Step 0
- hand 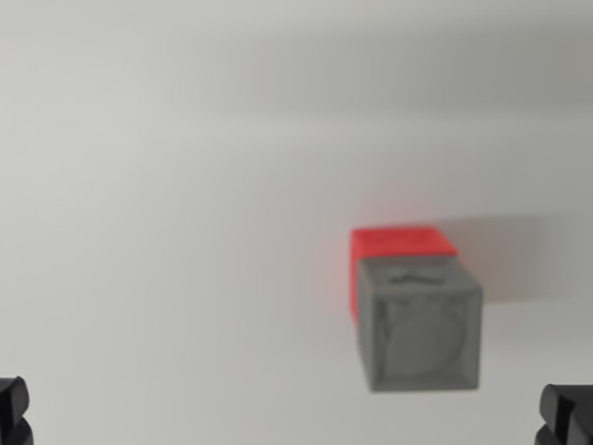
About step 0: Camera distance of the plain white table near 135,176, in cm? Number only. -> 39.4
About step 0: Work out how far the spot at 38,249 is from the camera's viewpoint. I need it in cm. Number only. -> 40.4
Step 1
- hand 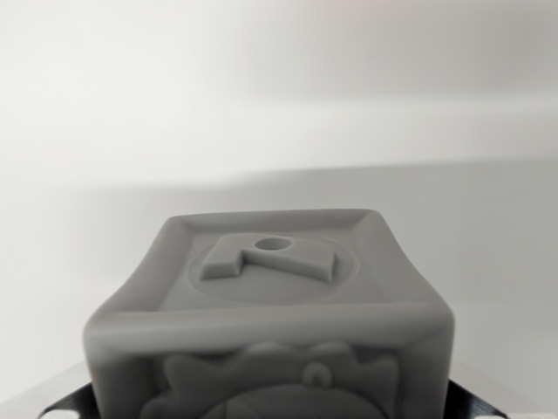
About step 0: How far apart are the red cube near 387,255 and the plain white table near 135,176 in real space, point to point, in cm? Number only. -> 16.1
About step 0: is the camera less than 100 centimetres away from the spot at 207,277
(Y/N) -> Y
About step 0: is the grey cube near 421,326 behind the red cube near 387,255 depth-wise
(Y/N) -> N
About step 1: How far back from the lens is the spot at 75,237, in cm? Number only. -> 16.9
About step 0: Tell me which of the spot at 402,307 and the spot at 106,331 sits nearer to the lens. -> spot at 402,307
